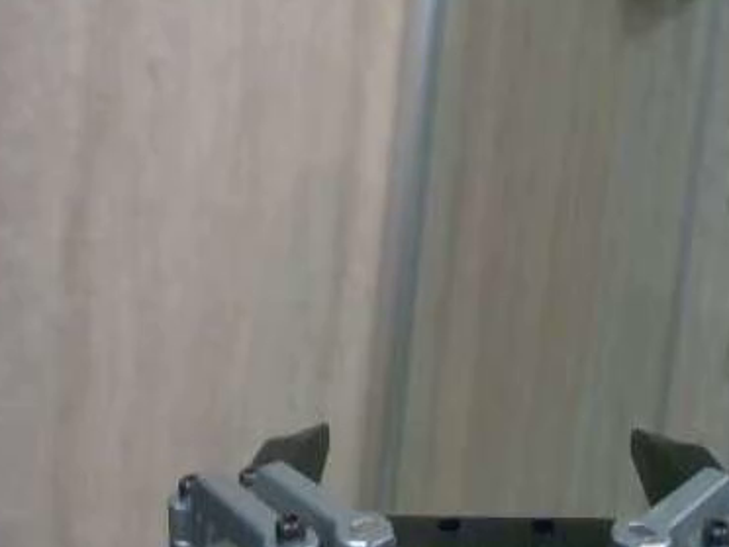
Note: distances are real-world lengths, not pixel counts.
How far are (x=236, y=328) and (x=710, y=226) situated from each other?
53.6cm

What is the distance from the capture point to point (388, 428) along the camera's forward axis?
0.935 m

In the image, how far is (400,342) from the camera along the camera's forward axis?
0.923 metres

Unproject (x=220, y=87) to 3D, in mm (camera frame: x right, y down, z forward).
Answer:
(-145, -146, 677)

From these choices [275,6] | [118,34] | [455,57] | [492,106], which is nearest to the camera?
[118,34]

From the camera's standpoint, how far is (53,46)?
554 mm

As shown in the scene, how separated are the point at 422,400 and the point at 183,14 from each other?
51.1 cm

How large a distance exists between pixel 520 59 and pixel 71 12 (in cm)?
46.1

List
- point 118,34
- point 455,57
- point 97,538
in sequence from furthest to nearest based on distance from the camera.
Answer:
point 455,57, point 97,538, point 118,34

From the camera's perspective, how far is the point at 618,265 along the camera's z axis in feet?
2.375

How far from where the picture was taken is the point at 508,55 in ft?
2.415

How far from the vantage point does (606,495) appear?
739mm

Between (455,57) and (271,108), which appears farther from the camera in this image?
(455,57)

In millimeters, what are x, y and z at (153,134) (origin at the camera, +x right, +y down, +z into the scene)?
(-196, -100, 631)

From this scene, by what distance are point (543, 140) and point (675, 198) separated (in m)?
0.166

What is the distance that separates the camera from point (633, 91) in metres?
0.705

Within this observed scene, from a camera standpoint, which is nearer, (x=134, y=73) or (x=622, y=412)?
(x=134, y=73)

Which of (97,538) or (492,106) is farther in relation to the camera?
(492,106)

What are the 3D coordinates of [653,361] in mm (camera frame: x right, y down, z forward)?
(333, 76, 693)

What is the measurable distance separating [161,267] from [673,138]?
55.5 cm

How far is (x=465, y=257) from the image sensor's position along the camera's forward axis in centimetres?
87.2

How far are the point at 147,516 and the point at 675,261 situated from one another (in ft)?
1.964

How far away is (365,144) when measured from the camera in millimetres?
860
